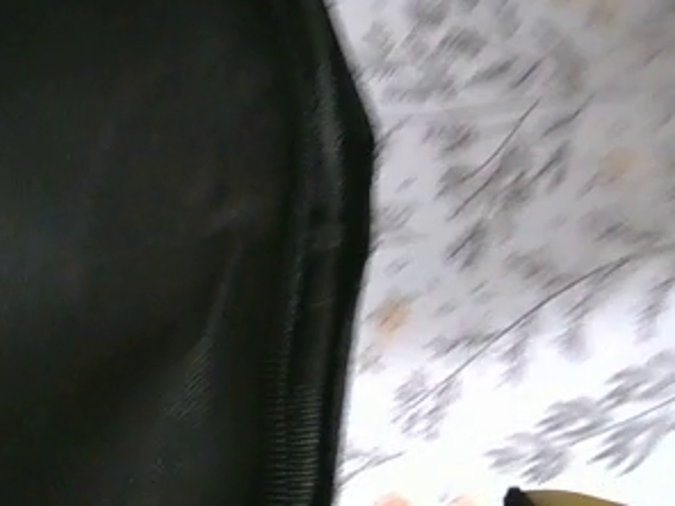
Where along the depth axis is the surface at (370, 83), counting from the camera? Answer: ~29.8 centimeters
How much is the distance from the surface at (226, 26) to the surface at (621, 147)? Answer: ~19.5 centimeters
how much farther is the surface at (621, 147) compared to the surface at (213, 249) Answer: ~15.7 centimeters
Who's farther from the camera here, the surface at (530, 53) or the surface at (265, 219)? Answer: the surface at (530, 53)
